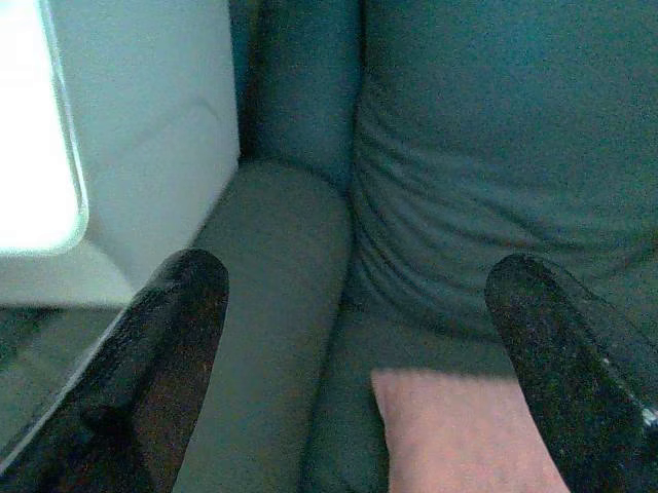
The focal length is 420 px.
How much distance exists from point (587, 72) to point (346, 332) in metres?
0.398

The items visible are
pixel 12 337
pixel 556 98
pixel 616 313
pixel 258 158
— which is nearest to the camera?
pixel 616 313

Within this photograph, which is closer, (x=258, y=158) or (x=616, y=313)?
(x=616, y=313)

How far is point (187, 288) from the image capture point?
0.080 metres

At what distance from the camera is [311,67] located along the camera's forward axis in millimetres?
538

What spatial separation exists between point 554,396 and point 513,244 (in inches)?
18.12

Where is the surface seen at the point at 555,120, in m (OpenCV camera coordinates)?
(0.246, -0.142, 0.460)

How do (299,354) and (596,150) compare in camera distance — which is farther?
(596,150)

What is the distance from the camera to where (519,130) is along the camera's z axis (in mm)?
467

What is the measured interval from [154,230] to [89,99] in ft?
0.397

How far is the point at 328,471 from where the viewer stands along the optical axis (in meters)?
0.366

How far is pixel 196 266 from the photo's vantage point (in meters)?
0.088

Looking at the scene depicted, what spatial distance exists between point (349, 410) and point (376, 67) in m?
0.395

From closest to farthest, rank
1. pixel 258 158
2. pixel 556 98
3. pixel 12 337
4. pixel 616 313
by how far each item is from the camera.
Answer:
pixel 616 313, pixel 12 337, pixel 556 98, pixel 258 158

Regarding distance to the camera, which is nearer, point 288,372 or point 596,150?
point 288,372

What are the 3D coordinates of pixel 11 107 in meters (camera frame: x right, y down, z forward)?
(-0.142, -0.061, 0.178)

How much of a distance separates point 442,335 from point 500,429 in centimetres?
19.3

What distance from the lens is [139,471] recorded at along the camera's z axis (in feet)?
0.195

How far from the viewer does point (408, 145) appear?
1.651 ft

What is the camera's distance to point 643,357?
6.3 cm

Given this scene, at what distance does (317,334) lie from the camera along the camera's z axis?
412mm

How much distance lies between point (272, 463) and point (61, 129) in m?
0.251

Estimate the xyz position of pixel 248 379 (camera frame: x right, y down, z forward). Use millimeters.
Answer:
(-67, 101, 314)
